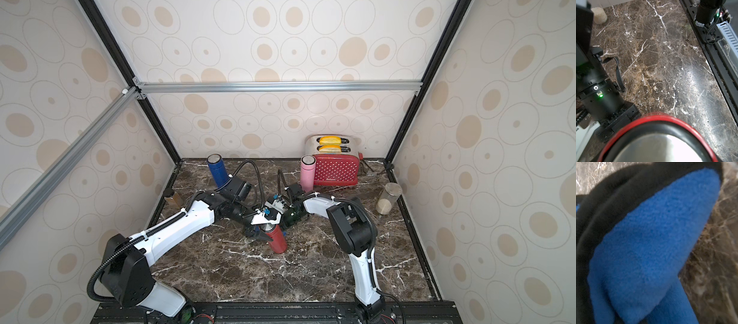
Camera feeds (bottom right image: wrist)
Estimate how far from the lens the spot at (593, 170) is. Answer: 257 millimetres.
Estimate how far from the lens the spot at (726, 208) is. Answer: 105 millimetres.
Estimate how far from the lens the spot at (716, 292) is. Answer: 105 millimetres.
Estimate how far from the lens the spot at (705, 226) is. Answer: 112 millimetres.
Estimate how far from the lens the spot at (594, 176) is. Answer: 254 millimetres.
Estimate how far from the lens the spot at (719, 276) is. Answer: 104 millimetres.
